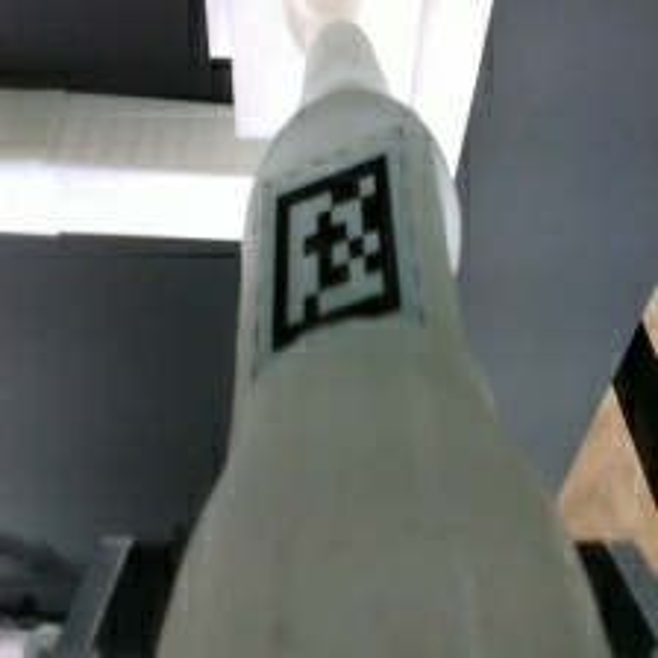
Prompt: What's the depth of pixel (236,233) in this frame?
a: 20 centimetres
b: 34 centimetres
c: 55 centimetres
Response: a

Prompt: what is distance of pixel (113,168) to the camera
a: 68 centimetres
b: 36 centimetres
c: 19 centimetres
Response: c

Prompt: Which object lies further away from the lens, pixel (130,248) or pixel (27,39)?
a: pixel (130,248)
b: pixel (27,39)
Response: a

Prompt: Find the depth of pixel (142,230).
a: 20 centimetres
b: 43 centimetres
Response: a

